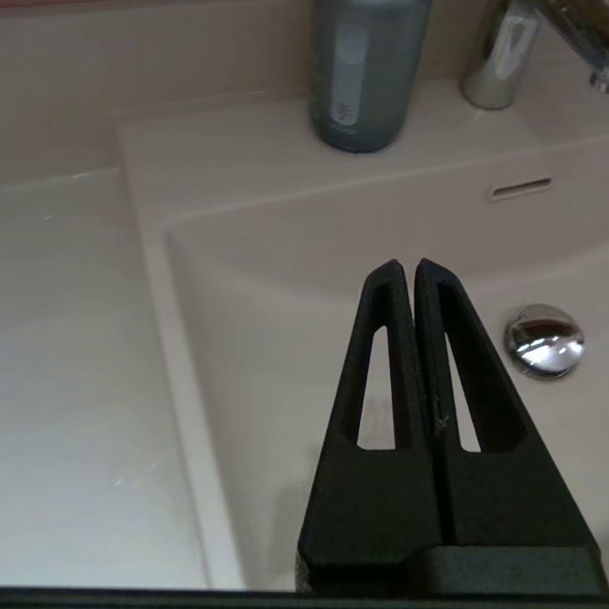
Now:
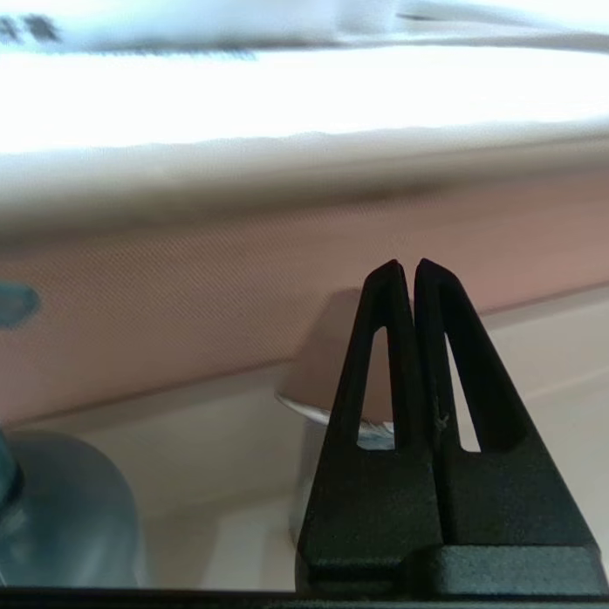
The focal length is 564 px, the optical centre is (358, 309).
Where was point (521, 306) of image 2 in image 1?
out of view
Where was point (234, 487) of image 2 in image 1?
[423, 68]
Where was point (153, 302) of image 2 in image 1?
out of view
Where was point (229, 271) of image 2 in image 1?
out of view
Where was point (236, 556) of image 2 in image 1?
[425, 105]
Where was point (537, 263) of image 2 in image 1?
out of view
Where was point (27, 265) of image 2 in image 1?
out of view
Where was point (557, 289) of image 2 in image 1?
out of view
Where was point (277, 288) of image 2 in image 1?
out of view
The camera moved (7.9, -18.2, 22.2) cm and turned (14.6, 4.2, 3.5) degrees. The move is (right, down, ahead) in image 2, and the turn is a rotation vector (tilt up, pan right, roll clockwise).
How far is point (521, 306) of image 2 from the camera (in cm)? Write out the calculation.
Match in image 1: out of view, so can't triangulate
Depth by eye ≈ 33.3 cm
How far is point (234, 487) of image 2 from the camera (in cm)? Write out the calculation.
Match in image 1: (423, 68)
Lens distortion: small
Without the rotation = (423, 68) rotated by (-14.6, -4.2, -3.5) degrees = (369, 223)
Disparity in y = 223 − 487 = -264 px
Pixels from centre = 223 − 309 = -86 px
Depth = (focal length × move down − pixels from centre × move ahead) / disparity = (564 × (-18.2) − (-86) × 22.2) / (-264) = (-10264.8 − (-1909.2)) / (-264) = -8355.6 / (-264) = 31.7 cm
